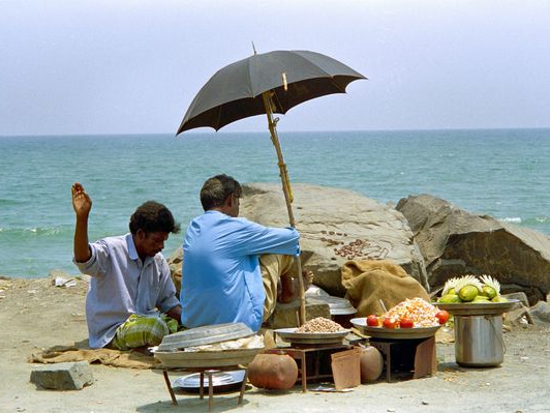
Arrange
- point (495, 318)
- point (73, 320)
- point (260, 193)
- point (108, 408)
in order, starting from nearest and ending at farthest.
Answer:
point (108, 408) < point (495, 318) < point (73, 320) < point (260, 193)

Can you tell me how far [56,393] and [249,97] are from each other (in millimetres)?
2886

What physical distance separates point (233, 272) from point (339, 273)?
2706mm

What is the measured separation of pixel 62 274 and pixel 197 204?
2257 centimetres

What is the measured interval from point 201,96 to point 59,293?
17.7 ft

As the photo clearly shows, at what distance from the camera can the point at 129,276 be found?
8.03 m

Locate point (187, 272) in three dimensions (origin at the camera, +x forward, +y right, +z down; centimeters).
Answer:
(729, -67, 50)

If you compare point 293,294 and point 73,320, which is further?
point 73,320

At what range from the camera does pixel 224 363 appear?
6.09m

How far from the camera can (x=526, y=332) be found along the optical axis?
9575 mm

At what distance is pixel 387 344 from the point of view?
723cm

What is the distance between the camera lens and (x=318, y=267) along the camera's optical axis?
971 cm

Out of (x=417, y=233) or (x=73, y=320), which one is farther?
(x=417, y=233)

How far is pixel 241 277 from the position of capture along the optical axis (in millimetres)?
7201

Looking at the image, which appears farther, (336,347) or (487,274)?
(487,274)

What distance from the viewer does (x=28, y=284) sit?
522 inches

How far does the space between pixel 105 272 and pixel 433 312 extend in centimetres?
271

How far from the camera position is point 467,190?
44839 mm

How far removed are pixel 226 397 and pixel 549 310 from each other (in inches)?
186

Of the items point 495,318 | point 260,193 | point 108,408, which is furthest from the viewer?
point 260,193

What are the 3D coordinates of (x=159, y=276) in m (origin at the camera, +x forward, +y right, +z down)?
(8.19, -0.99, 0.60)

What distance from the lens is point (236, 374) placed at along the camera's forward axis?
6948mm

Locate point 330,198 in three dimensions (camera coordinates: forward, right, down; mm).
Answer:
(11925, 691, -103)
